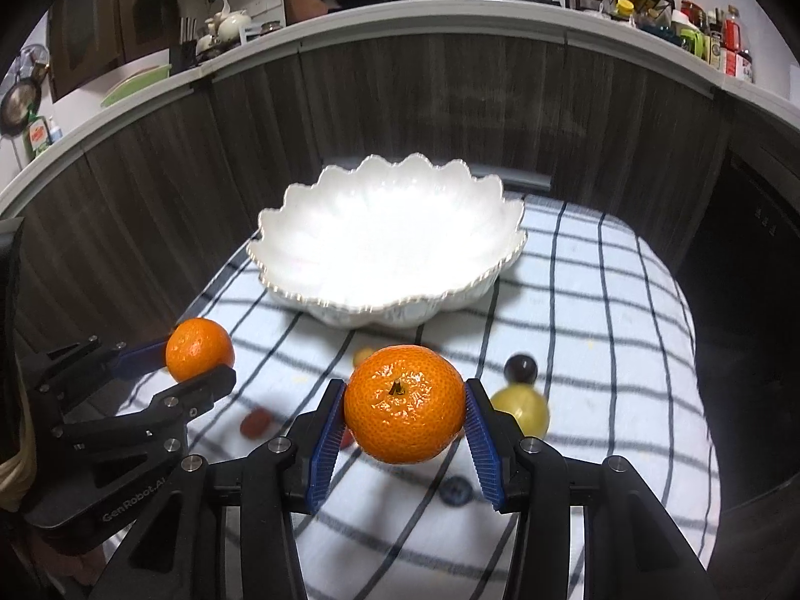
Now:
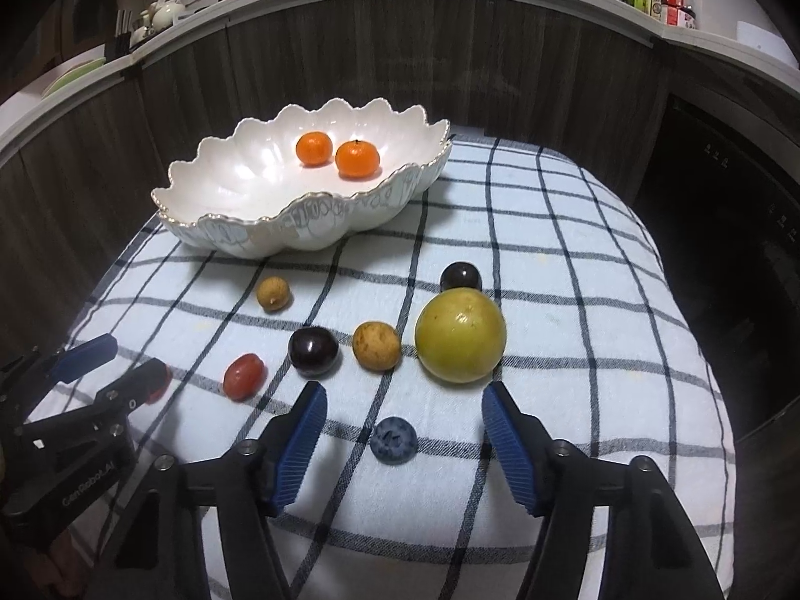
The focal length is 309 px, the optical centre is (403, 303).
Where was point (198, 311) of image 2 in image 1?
[295, 363]
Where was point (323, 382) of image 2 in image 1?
hidden
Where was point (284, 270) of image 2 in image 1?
[373, 338]
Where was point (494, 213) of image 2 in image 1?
[556, 293]
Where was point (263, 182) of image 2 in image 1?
[348, 235]
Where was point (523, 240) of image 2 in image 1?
[577, 324]
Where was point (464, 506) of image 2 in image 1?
[499, 538]
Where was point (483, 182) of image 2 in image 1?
[549, 256]
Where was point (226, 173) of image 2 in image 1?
[313, 223]
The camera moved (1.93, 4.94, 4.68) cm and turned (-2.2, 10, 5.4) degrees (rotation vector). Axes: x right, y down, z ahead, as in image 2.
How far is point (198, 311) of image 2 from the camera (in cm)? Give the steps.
In image 1: (295, 363)
Lens distortion: too large to triangulate
Depth by eye: about 19.6 cm
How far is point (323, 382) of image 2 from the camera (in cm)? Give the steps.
In image 1: hidden, so can't triangulate
Depth by eye: about 16.2 cm
